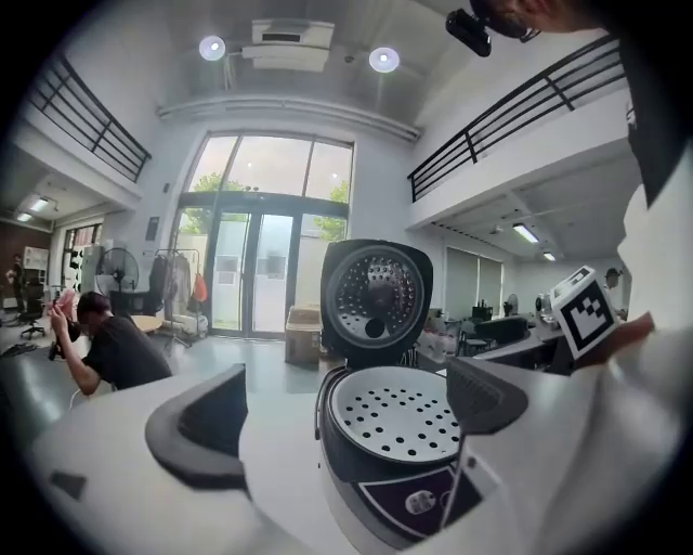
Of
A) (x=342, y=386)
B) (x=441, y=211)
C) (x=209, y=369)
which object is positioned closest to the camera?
(x=342, y=386)

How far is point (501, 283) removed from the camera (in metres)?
4.292

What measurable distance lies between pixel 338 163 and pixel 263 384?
13.617ft

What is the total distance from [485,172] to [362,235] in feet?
7.170

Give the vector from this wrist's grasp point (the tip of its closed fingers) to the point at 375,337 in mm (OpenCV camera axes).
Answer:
(50, 74, 250)

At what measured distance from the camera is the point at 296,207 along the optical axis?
2902 mm

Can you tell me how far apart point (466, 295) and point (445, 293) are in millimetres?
835

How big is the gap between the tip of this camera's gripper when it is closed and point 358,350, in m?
0.253

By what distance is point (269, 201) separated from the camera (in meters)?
2.749

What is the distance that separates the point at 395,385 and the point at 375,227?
3.064 m

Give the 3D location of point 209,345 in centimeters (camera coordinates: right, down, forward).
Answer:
(-229.6, 103.7, 209.0)

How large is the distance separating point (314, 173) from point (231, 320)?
3.319m

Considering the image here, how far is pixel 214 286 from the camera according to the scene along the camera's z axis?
8.214 feet

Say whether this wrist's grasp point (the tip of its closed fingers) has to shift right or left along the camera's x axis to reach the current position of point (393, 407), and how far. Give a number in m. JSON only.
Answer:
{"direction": "right", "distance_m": 0.075}

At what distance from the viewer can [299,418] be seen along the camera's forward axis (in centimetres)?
35.8

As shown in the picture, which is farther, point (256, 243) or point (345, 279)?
point (256, 243)

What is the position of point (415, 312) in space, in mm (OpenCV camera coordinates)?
(158, 75, 376)

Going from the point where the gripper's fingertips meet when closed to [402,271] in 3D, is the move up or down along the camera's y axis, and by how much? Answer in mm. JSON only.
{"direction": "up", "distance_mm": 77}

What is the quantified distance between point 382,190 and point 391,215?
0.571 m

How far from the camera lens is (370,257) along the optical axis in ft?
1.115

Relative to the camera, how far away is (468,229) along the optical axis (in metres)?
3.258

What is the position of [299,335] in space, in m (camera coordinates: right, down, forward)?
(-0.677, 0.720, 2.085)

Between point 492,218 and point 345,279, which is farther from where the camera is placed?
point 492,218

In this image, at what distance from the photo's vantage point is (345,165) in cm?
317.9

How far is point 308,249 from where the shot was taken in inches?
117.63

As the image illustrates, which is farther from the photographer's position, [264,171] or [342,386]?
[264,171]

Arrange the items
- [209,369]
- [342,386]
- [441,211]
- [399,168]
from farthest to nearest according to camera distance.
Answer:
[399,168], [441,211], [209,369], [342,386]
